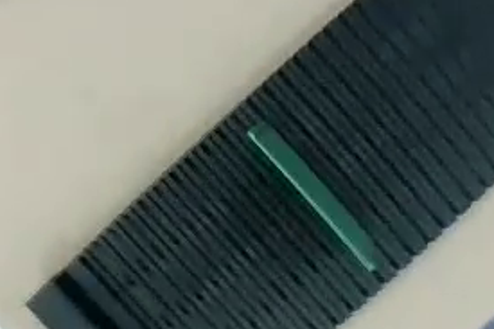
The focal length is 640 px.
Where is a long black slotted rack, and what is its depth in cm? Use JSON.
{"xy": [484, 69], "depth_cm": 46.5}
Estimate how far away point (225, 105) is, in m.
0.492
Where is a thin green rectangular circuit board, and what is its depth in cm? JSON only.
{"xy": [313, 204], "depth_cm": 46.0}
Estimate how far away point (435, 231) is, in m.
0.481
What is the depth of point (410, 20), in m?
0.463
